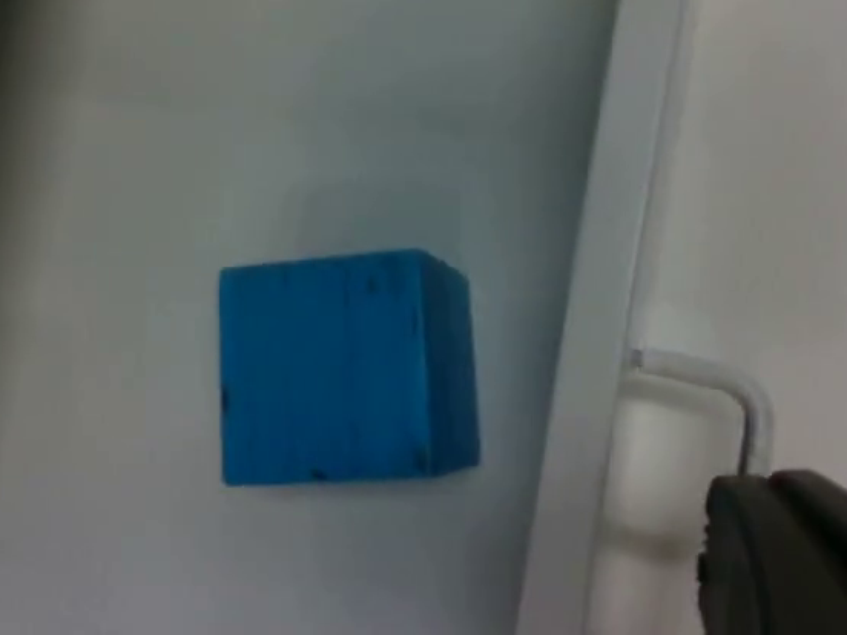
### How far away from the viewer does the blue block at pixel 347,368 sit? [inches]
8 inches

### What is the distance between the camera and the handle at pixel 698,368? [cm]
24 centimeters

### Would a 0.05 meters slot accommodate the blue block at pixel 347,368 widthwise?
no

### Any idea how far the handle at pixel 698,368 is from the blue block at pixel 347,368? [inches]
4 inches

